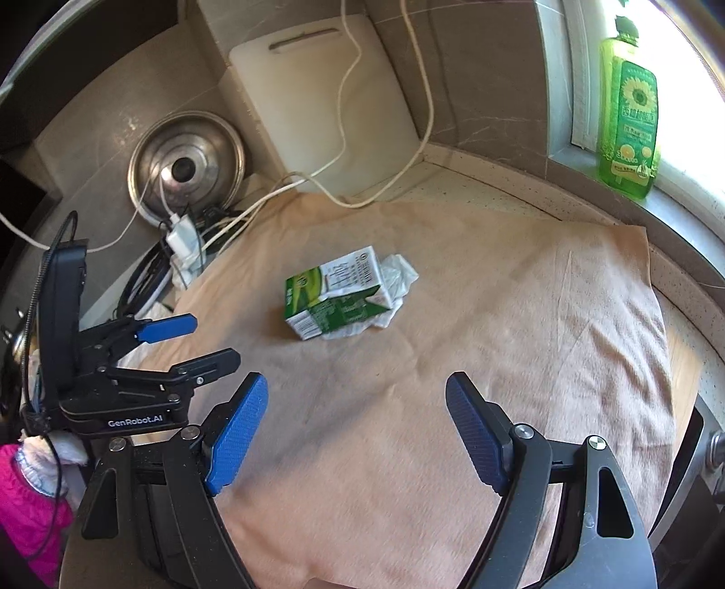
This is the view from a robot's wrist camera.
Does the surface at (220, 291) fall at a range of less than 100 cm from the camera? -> yes
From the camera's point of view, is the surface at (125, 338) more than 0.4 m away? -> no
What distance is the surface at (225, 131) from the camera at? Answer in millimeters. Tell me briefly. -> The surface at (225, 131) sits 524 mm from the camera.
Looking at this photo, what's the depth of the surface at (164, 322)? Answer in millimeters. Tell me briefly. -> The camera is separated from the surface at (164, 322) by 202 mm.
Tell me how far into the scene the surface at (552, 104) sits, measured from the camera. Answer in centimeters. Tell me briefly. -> From the lens, the surface at (552, 104) is about 23.4 cm away.
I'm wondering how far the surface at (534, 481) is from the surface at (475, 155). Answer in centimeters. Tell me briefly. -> Going straight from the surface at (475, 155) to the surface at (534, 481) covers 49.6 cm.
